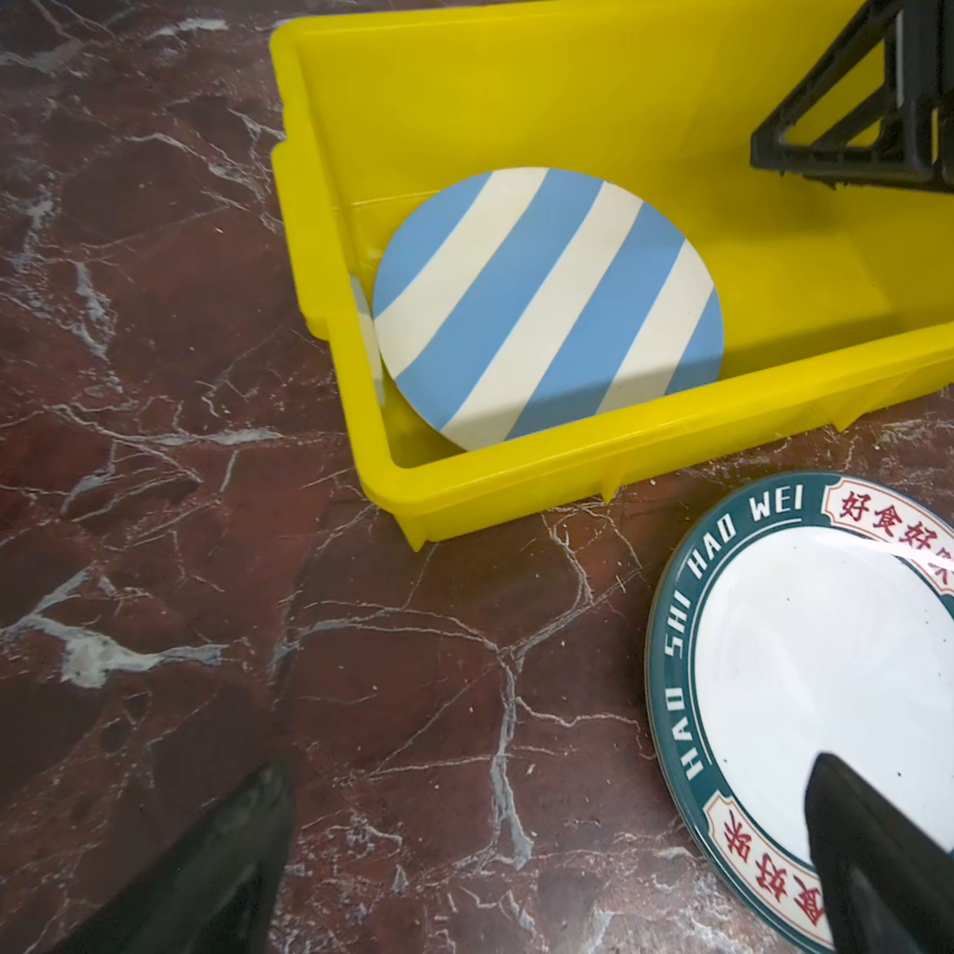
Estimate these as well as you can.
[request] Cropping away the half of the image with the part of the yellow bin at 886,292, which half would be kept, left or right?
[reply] Left
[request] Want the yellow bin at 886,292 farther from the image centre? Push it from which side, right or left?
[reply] Left
